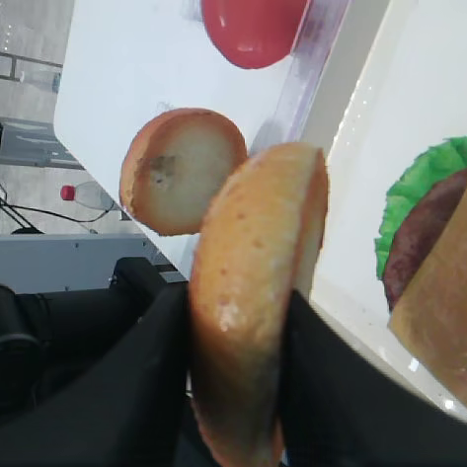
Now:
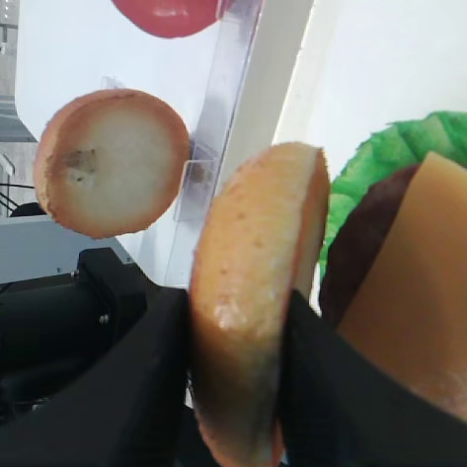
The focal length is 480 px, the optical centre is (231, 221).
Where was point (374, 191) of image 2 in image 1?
[437, 187]
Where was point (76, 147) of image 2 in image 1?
[161, 153]
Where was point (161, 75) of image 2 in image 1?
[218, 102]
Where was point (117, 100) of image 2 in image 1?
[197, 116]
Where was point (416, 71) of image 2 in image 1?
[460, 103]
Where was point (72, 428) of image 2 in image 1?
on the gripper
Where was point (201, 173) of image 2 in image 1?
hidden
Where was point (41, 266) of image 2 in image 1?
[50, 283]
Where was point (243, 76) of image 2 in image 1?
[309, 102]
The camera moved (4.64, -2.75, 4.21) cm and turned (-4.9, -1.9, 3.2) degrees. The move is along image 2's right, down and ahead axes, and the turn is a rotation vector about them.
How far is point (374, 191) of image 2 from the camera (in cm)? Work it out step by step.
Same point in image 1: (437, 187)
Lens distortion: small
Corrected for the turn = (437, 187) rotated by (4.9, 1.9, -3.2) degrees = (455, 132)
Shift in x = 455 − 374 = 81 px
Pixels from centre = 455 − 231 = 224 px
Depth = (focal length × move right − pixels from centre × move ahead) ÷ shift = (480 × 4.64 − 224 × 4.21) ÷ 81 = (2227.2 − 943.04) ÷ 81 = 1284.16 ÷ 81 = 15.9 cm
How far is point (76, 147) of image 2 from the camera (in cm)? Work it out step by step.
Same point in image 1: (161, 153)
Lens distortion: small
Corrected for the turn = (161, 153) rotated by (4.9, 1.9, -3.2) degrees = (171, 115)
Shift in x = 171 − 76 = 95 px
Pixels from centre = 171 − 231 = -60 px
Depth = (focal length × move right − pixels from centre × move ahead) ÷ shift = (480 × 4.64 − (-60) × 4.21) ÷ 95 = (2227.2 − (-252.6)) ÷ 95 = 2479.8 ÷ 95 = 26.1 cm
